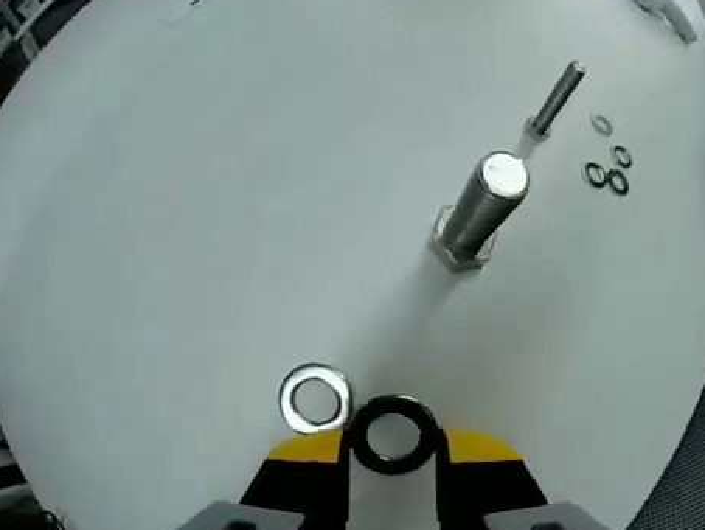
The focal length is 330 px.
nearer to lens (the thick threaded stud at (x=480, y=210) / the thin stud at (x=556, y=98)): the thick threaded stud
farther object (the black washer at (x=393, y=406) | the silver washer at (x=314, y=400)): the silver washer
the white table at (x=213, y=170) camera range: 18.2 cm
